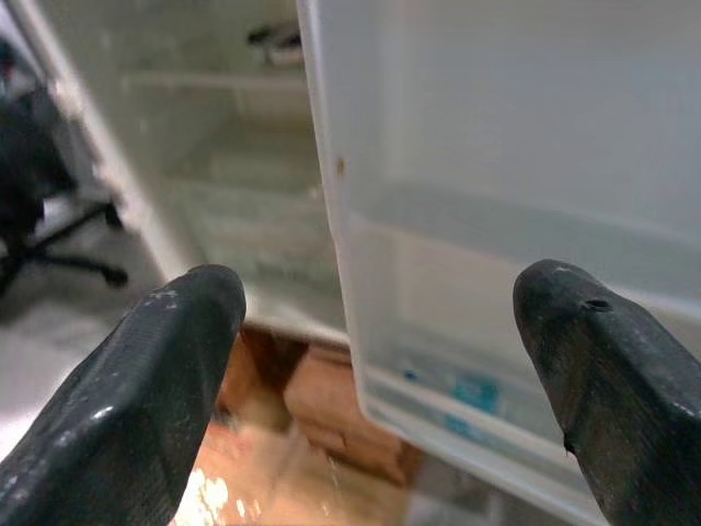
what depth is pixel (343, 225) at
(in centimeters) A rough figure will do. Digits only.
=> 39
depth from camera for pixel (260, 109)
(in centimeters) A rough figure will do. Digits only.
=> 91
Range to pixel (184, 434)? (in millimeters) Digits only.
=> 70
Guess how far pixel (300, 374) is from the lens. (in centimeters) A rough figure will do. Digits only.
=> 80
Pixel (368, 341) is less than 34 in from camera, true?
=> yes
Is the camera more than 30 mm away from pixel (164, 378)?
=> yes
